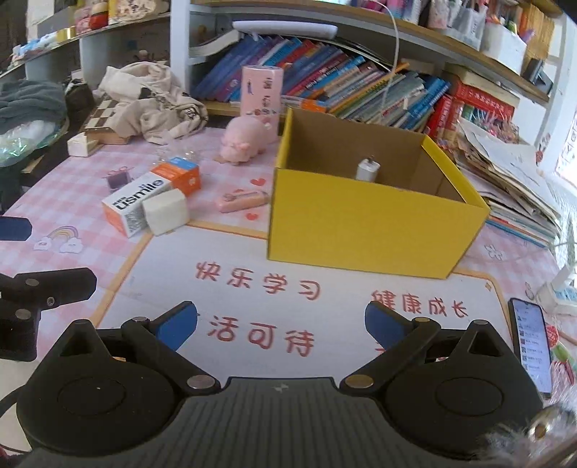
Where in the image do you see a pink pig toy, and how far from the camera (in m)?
(243, 139), 0.438 m

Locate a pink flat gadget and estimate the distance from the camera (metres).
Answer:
(241,201), 0.369 metres

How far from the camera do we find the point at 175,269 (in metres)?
0.29

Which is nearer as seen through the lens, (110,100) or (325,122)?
(325,122)

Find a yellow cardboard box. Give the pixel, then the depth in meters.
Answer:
(361, 223), 0.263 meters

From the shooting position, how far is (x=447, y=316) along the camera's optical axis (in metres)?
0.27

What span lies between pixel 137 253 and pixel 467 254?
484 mm

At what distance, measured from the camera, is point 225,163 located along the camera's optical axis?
0.47 m

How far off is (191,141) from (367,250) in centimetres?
44.2

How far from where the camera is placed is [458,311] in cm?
27.9

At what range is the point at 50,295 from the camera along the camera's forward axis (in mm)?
96

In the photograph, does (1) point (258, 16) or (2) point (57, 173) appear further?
(1) point (258, 16)

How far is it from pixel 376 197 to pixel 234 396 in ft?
0.74

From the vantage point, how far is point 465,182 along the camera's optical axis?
0.909 feet

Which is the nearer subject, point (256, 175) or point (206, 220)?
point (206, 220)

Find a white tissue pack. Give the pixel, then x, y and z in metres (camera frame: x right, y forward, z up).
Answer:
(166, 211), at (-0.138, 0.311, 0.035)

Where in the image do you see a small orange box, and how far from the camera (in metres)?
(180, 173), 0.363 metres

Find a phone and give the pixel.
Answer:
(532,344)

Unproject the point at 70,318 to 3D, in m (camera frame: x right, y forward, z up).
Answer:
(-0.226, 0.219, -0.086)

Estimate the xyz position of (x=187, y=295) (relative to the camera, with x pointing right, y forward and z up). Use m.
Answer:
(-0.095, 0.267, -0.058)

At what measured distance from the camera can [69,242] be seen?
11.59 inches

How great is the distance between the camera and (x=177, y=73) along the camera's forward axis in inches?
20.51

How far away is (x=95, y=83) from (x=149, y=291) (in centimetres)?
85.6
